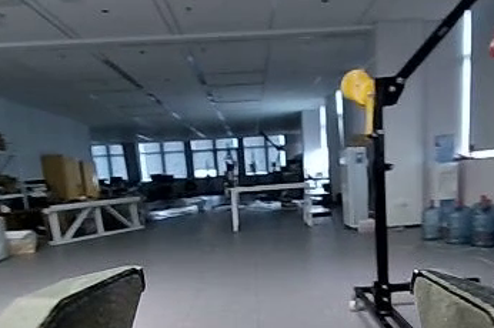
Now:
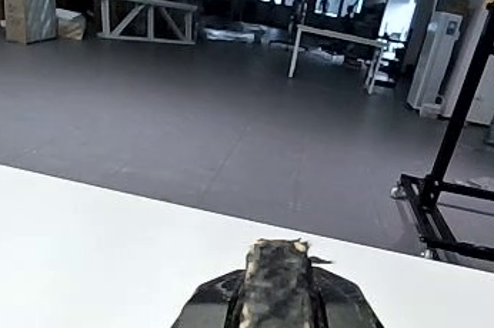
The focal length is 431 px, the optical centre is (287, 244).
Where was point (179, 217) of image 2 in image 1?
out of view
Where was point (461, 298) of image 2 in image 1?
out of view
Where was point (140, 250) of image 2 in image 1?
out of view
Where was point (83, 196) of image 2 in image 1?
out of view
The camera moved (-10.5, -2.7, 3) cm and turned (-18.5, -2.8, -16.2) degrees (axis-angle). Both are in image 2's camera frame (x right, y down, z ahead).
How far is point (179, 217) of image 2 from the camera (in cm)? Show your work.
In image 1: out of view, so can't triangulate
Depth ≈ 44.7 cm
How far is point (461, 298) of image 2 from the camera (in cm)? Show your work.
In image 1: out of view, so can't triangulate
Depth ≈ 40.1 cm
